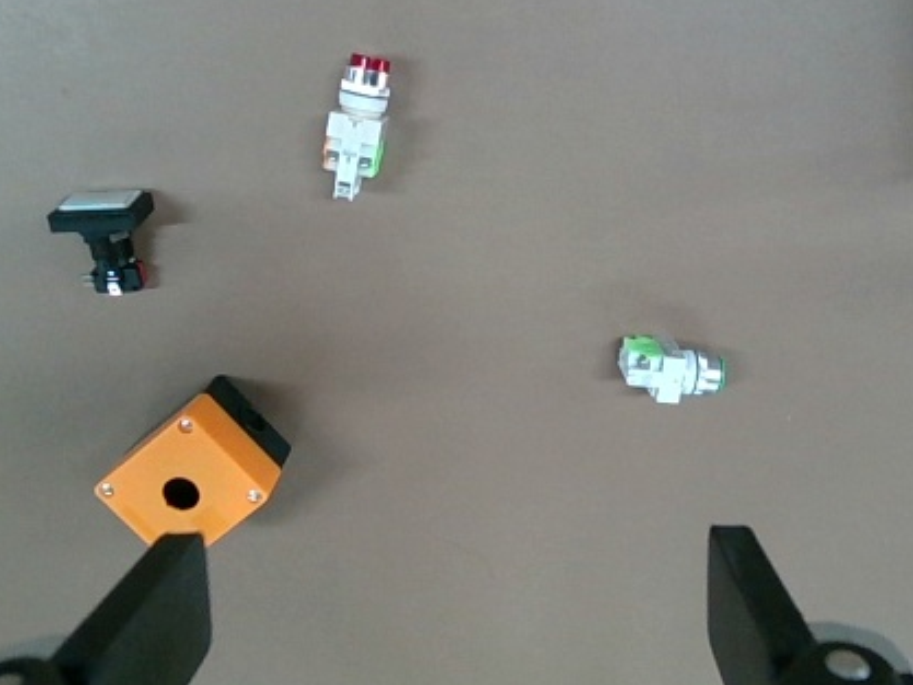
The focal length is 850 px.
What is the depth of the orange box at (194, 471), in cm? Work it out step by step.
True span ~ 7.1 cm
Edge pixels: (156, 430), (239, 520)
Span in the image = sqrt((239 - 156)**2 + (520 - 430)**2) = 122 px
Depth = focal length * true span / span in the image = 850 * 7.1 / 122 = 49.5 cm
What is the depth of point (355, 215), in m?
0.528
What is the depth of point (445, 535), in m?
0.581
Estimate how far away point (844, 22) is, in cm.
51.1
